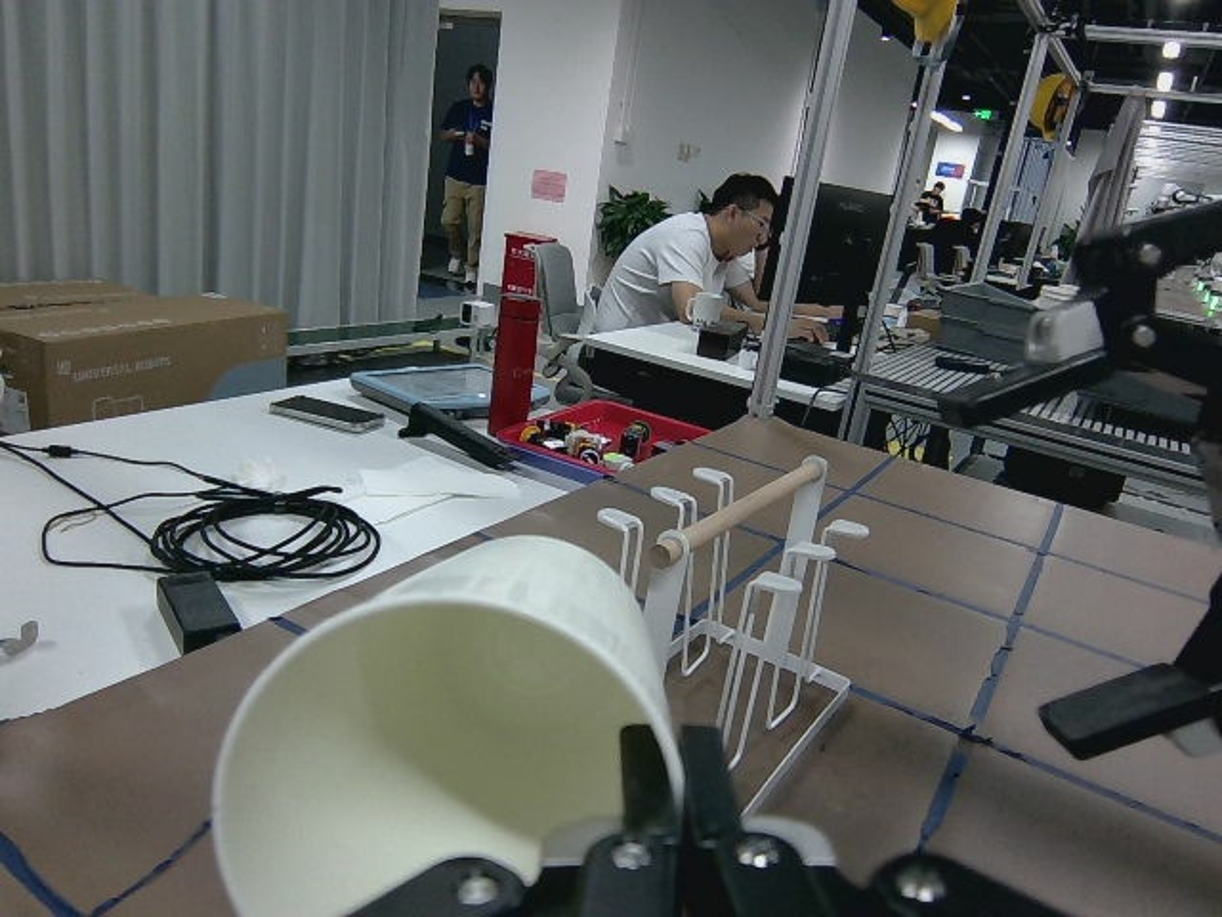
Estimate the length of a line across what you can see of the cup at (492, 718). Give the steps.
Physical size: about 8.5 cm
Edge pixels: (217, 844), (650, 647)
Size in the image = sqrt((650 - 217)^2 + (844 - 647)^2) = 476 px
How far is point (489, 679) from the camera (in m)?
0.212
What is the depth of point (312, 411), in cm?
135.8
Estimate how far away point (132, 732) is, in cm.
52.9
